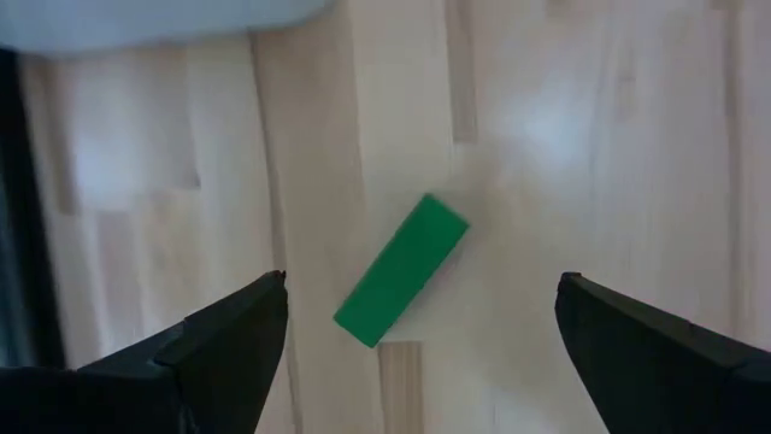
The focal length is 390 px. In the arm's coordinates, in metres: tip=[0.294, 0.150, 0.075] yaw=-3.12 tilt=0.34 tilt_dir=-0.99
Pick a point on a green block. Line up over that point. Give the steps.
Green block: pixel (431, 229)
Spot straight below the gripper: (439, 253)
Error right in the picture ≈ -0.004 m
Error up in the picture ≈ 0.010 m
Picture right, in the arm's axes = (cos(yaw), sin(yaw)) = (cos(-3.12), sin(-3.12)) = (-1.000, -0.022)
Picture up, in the arm's axes = (-sin(yaw), cos(yaw)) = (0.022, -1.000)
Move = error right · picture right + error up · picture up = -0.004 · (-1.000, -0.022) + 0.010 · (0.022, -1.000) = (0.004, -0.010) m
New position = tip + move = (0.294, 0.150) + (0.004, -0.010) = (0.298, 0.140) m
Length of the move = √(0.004² + (-0.010)²) = 0.011 m
Lined up already (within 0.02 m)? 0.011 < 0.02, so yes
